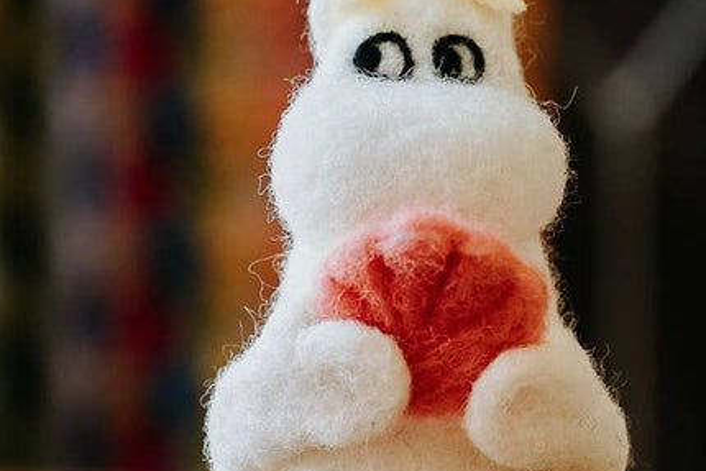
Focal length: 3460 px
Operator: Could you work out the distance between the pink felted shell near (437, 301) and the spot at (501, 420) in centimeters? Leave out the unit.
Robot: 1.9
Operator: how far away is the pink felted shell from the camera in this shot
Answer in centimeters. Leave out the unit.
Robot: 48.7
Operator: How far would I have to move to get from the needle felted toy near (412, 461) to the spot at (458, 425) in a straight line in centimeters? Leave out the unit.
Robot: 0.8
Operator: Depth estimate for the needle felted toy, please. Answer in centimeters. Leave out the unit.
Robot: 48.8
Operator: distance from the spot at (281, 397) to the spot at (398, 112) in centimeters? Leave out the unit.
Robot: 4.4
Operator: Check: the spot at (458, 425) nearer than 84 centimetres to camera? Write 1 for yes and 0 for no.
Robot: 1
Operator: depth of the spot at (398, 112)
Answer in centimeters. Leave out the unit.
Robot: 49.1
Operator: Report the depth value at the spot at (281, 397). Answer in centimeters. Leave out the unit.
Robot: 48.4
